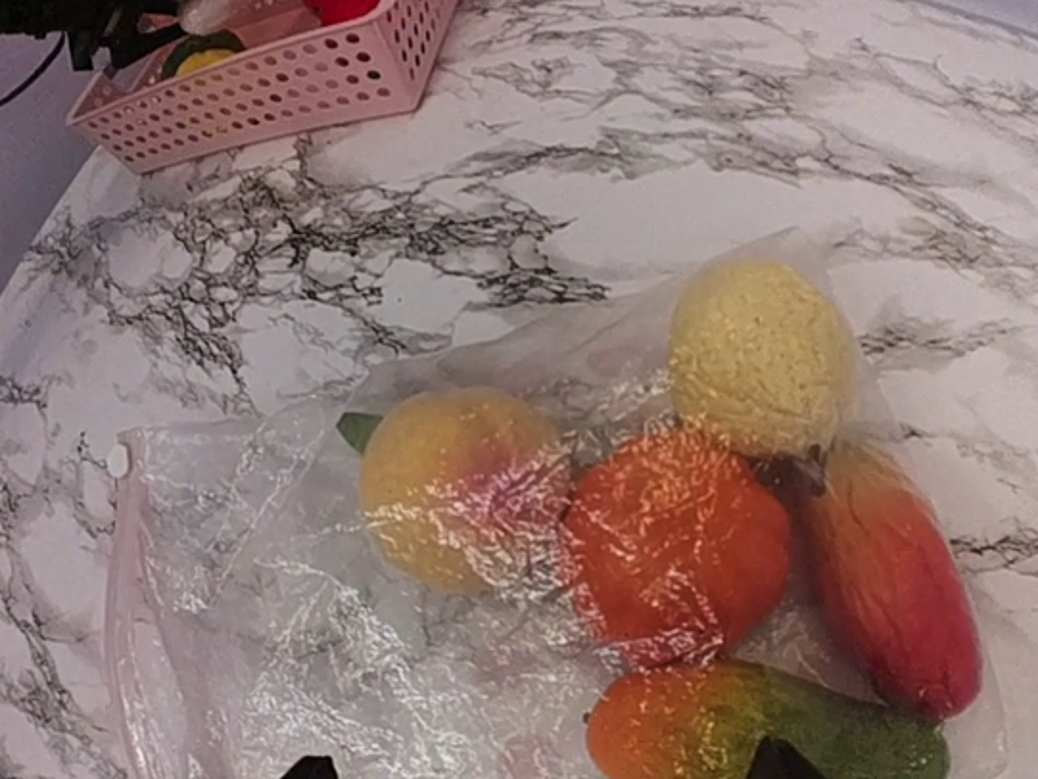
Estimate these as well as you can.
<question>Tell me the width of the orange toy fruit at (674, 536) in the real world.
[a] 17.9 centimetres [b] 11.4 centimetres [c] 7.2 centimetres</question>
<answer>c</answer>
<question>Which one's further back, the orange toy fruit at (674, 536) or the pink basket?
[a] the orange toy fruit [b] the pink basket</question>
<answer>b</answer>
